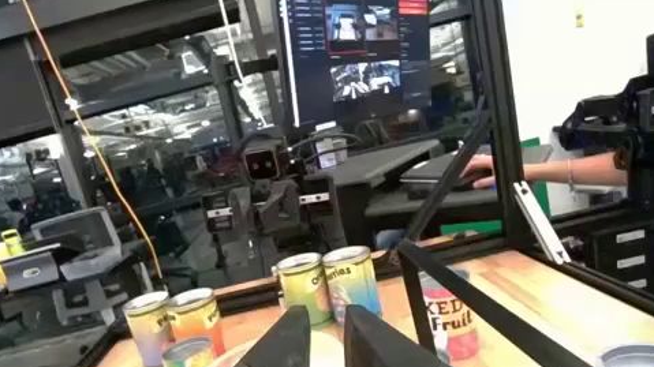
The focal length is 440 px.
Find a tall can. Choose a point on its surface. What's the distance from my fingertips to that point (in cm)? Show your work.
Where the fingertips would meet: pixel (323, 321), depth: about 11.0 cm
Tall can: pixel (301, 269), depth: about 60.6 cm
Ahead = object depth - fingertip depth = 60.6 - 11.0 = 49.6 cm
Right of the fingertips: about 1.5 cm
Down from the fingertips: about 1.6 cm
Straight-line distance = sqrt(ahead^2 + right^2 + down^2) = sqrt(49.6^2 + 1.5^2 + 1.6^2) = 49.6 cm
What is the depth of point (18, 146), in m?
3.44
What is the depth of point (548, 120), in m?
3.07
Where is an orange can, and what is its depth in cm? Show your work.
Position in the image: (191, 309)
Edges: (172, 330), (220, 318)
Apparent size = sqrt((220 - 172)^2 + (330 - 318)^2) = 49 px
Physical size: about 6.7 cm
Depth = focal length * physical size / apparent size = 440 * 6.7 / 49 = 60.2 cm
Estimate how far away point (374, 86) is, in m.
1.14
